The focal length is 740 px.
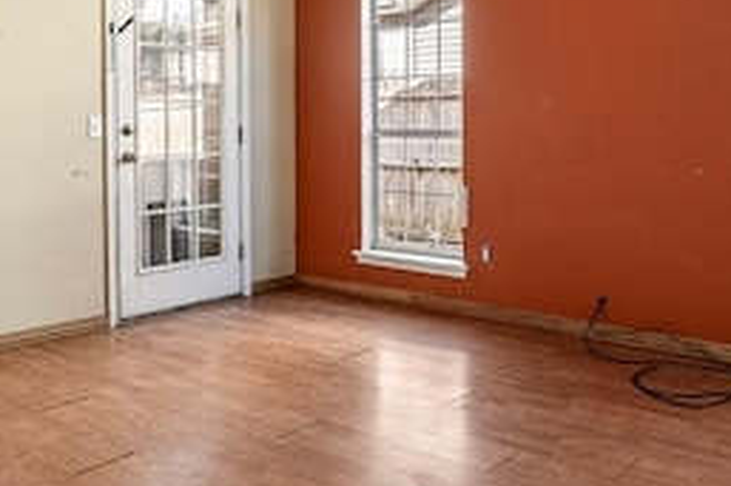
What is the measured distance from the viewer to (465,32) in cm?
427

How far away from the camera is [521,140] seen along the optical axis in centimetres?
412

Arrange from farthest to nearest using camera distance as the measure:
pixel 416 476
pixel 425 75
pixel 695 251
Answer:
pixel 425 75 → pixel 695 251 → pixel 416 476

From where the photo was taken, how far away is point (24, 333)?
424cm

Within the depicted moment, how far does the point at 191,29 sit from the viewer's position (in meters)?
4.74

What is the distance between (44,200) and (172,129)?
868 mm

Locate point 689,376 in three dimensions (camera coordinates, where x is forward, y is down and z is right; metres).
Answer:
(3.35, 0.60, 1.50)

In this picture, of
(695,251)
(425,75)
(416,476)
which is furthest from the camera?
(425,75)

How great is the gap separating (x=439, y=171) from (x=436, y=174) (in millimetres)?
31

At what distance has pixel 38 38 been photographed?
13.4 ft

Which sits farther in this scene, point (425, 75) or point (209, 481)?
point (425, 75)

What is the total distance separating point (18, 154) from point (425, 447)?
2.71 meters

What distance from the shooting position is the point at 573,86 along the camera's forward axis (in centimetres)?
384

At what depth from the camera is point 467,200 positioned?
4.43 meters

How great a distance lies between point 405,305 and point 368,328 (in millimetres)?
524

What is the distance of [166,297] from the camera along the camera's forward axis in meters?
4.83

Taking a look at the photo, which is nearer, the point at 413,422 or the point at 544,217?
the point at 413,422

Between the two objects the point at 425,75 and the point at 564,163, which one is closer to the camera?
the point at 564,163

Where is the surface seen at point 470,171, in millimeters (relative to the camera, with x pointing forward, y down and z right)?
(4398, -448, 659)

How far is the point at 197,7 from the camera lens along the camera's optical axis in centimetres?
475

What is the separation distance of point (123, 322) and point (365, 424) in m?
2.15

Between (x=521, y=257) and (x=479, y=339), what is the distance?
0.54 metres

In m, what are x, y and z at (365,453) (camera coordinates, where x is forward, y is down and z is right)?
(2.76, 0.71, 0.03)
